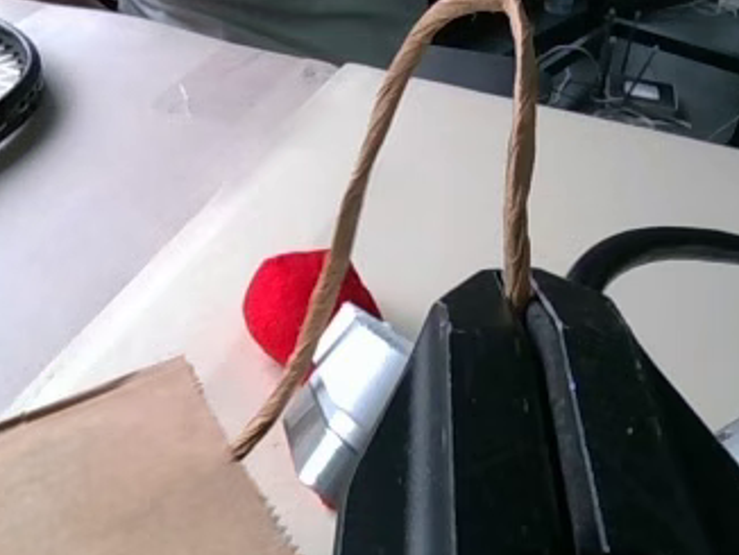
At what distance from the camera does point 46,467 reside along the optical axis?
0.288 m

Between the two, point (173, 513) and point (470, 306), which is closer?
point (470, 306)

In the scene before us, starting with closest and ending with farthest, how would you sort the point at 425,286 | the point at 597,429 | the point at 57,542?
the point at 597,429 < the point at 57,542 < the point at 425,286

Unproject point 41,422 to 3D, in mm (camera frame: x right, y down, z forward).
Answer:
(-107, 48, 304)

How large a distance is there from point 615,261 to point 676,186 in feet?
1.149

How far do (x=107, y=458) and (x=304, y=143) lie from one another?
0.233m

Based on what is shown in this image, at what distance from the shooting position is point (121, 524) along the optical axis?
0.273m

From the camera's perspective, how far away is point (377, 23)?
0.857 meters

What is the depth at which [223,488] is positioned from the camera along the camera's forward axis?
28.8 cm

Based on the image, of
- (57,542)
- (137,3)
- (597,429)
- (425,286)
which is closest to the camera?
(597,429)

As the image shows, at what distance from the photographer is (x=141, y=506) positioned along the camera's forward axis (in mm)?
279

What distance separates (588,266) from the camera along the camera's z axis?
14.7 centimetres

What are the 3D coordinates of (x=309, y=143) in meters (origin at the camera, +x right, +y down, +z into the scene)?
(-0.032, -0.071, 0.481)

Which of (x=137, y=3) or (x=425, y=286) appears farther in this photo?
(x=137, y=3)

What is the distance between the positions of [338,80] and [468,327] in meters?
0.488

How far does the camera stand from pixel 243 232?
0.407 meters

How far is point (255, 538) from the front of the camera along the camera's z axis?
27.3cm

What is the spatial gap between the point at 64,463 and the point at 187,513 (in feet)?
0.145

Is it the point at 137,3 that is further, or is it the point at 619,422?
the point at 137,3

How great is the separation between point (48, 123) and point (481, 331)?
1.431 ft

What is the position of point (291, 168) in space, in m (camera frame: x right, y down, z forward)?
(-0.039, -0.055, 0.457)

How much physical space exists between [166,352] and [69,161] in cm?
15.0

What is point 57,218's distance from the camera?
40.3cm
